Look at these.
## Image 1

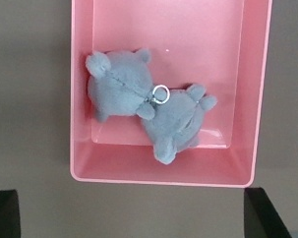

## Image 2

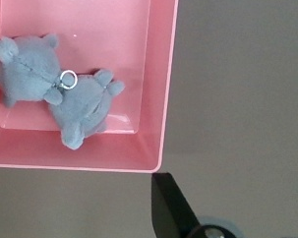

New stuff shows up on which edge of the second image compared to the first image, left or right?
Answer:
right
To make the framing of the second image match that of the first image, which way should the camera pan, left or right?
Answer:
left
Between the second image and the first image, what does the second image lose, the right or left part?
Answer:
left
